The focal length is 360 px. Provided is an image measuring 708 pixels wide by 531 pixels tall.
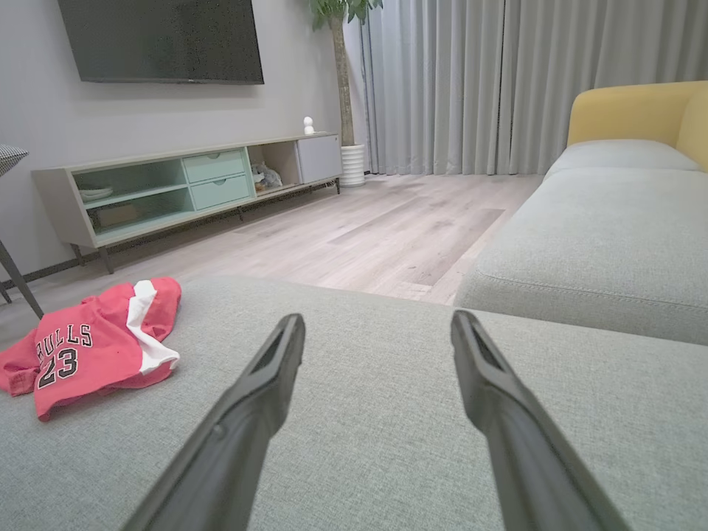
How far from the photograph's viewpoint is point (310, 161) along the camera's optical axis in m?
2.820

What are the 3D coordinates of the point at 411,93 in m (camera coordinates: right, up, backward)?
(0.565, 1.662, -3.628)

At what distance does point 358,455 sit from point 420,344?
13.4 cm

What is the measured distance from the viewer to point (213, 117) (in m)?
2.535

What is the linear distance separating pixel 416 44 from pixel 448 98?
570mm

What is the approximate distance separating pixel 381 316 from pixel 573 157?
1727mm

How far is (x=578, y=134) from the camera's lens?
2.468 meters

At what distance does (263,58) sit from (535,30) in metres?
2.150

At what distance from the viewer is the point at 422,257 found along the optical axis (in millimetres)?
1605

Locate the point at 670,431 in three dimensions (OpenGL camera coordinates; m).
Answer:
(0.201, -0.105, -0.207)

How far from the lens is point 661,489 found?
17.3 cm

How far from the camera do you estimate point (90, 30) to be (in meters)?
1.841

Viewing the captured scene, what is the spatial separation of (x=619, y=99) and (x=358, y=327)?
2.700 m

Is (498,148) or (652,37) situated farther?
(498,148)

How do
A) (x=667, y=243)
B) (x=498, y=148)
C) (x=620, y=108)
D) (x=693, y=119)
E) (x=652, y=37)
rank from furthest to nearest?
1. (x=498, y=148)
2. (x=652, y=37)
3. (x=620, y=108)
4. (x=693, y=119)
5. (x=667, y=243)

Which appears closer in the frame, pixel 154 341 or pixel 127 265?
pixel 154 341

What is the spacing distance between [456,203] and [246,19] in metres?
1.865

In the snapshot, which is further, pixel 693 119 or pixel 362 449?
pixel 693 119

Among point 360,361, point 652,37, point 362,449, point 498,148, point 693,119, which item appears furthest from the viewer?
point 498,148

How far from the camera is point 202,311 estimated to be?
1.538 feet

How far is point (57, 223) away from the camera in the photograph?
183.1cm

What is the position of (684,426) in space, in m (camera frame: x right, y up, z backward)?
(0.213, -0.103, -0.210)

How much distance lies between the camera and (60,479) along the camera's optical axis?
0.789ft
